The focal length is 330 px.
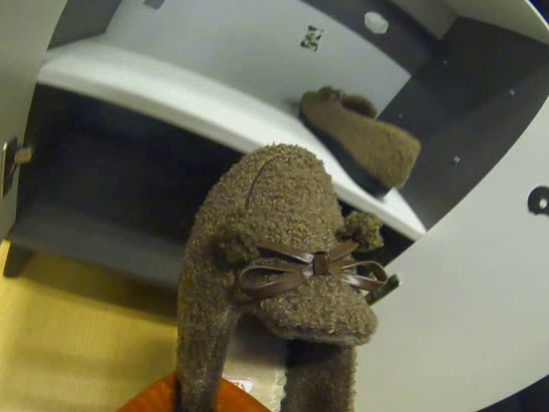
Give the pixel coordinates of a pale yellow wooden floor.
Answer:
(36, 369)

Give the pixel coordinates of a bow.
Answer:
[290, 281]

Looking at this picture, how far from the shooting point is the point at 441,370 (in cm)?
29.5

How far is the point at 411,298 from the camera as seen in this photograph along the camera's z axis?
14.76 inches

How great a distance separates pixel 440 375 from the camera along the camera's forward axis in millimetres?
292

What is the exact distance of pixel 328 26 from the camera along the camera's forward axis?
0.452 metres
